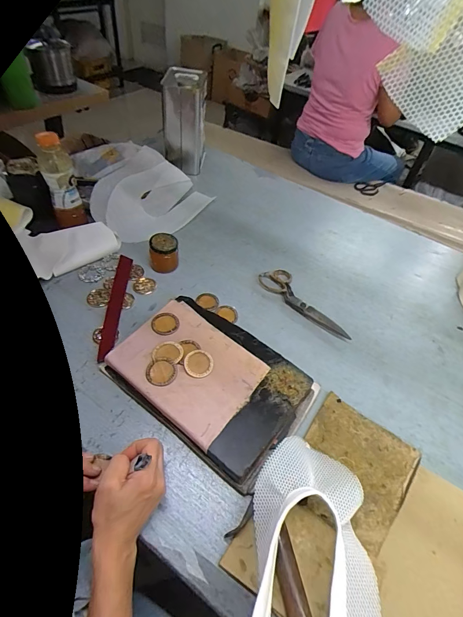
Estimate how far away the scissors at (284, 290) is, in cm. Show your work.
Opposite edges: (260, 274), (351, 338)
True size parallel to the image plane ≈ 23.6 cm
Apparent size = √((351 - 260)² + (338 - 274)²) = 111 px
Focal length ≈ 330 px
Depth = focal length × true size / apparent size = 330 × 23.6 / 111 = 70.2 cm
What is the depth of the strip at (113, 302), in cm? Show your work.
Opposite edges: (127, 257), (102, 362)
True size parallel to the image plane ≈ 21.6 cm
Apparent size = √((127 - 102)² + (362 - 257)²) = 108 px
Depth = focal length × true size / apparent size = 330 × 21.6 / 108 = 66.0 cm
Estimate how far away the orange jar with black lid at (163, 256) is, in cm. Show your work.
Opposite edges: (163, 232), (163, 273)
True size parallel to the image plane ≈ 8.8 cm
Apparent size = 273 - 232 = 41 px
Depth = focal length × true size / apparent size = 330 × 8.8 / 41 = 70.8 cm
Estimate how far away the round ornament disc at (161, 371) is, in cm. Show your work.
Opposite edges: (145, 372), (177, 372)
True size parallel to the image plane ≈ 5.0 cm
Apparent size = 177 - 145 = 32 px
Depth = focal length × true size / apparent size = 330 × 5.0 / 32 = 51.6 cm
